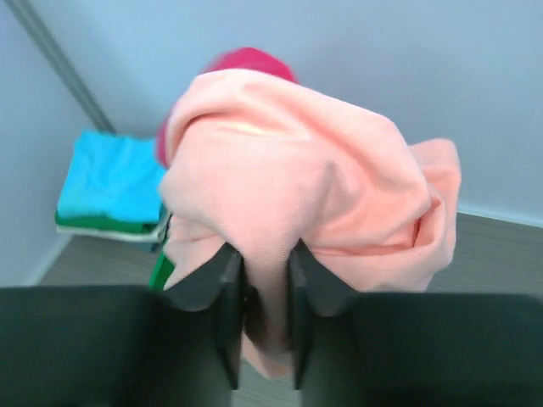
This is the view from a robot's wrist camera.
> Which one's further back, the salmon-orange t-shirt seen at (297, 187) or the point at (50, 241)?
the point at (50, 241)
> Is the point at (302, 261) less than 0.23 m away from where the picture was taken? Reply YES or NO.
YES
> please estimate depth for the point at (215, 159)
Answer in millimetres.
126 mm
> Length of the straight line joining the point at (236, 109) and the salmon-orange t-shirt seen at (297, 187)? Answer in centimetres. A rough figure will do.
4 cm
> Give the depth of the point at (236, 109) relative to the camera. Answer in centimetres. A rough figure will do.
13 cm
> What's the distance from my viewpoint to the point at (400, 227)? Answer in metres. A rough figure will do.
0.14 m
